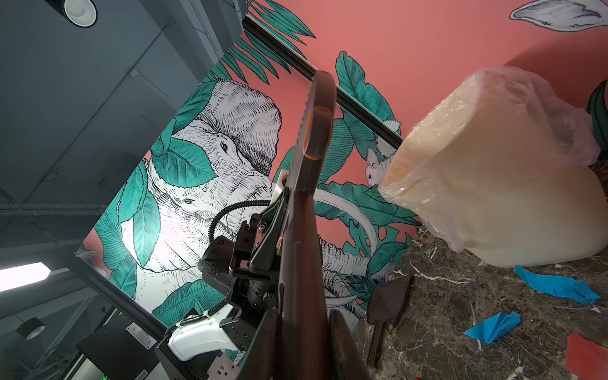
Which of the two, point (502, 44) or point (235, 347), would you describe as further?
point (502, 44)

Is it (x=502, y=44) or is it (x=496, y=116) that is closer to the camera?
(x=496, y=116)

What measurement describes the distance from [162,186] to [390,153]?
0.847 m

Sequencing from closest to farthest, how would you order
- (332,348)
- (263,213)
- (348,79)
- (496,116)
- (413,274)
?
(332,348) → (263,213) → (496,116) → (413,274) → (348,79)

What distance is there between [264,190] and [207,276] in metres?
0.483

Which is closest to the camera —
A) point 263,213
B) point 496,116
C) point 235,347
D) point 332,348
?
point 332,348

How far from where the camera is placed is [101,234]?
0.749m

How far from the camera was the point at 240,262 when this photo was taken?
9.06 inches

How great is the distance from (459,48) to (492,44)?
56mm

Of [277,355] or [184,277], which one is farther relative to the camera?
[184,277]

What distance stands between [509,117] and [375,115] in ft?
1.750

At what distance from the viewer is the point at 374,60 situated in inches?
23.75

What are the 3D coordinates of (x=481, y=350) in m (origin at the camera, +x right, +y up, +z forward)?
(0.305, -0.242, 0.359)

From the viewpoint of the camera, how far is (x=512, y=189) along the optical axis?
29.6 centimetres

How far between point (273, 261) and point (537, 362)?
39.4cm

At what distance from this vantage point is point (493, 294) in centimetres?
39.7

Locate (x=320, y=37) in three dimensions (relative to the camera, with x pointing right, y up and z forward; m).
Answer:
(0.061, 0.469, 0.668)

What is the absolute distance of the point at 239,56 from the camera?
801 mm

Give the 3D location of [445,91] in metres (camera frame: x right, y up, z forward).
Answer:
(0.359, 0.249, 0.533)

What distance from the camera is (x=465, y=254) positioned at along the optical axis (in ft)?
1.668

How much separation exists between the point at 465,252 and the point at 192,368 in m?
0.653

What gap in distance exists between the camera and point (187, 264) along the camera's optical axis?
758mm

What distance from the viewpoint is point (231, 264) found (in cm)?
22.7
